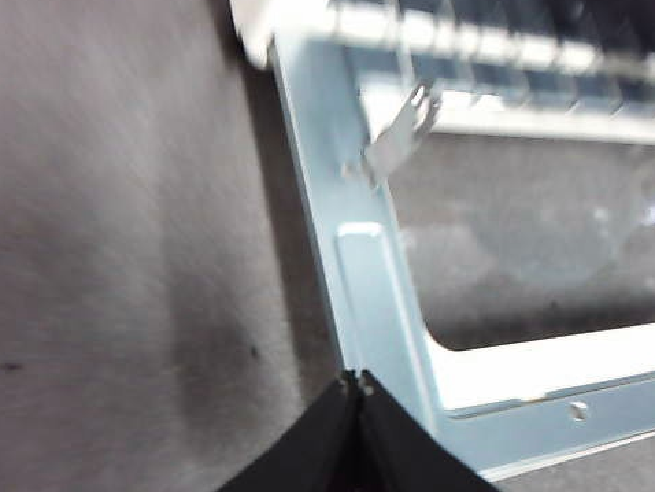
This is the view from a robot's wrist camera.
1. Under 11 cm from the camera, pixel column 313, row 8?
nope
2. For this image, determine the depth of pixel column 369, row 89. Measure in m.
0.234 m
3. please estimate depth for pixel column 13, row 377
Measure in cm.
19.5 cm
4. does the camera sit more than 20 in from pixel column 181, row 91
nope
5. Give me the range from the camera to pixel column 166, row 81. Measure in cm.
26.2 cm
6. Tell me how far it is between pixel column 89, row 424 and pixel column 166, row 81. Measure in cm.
14.0 cm
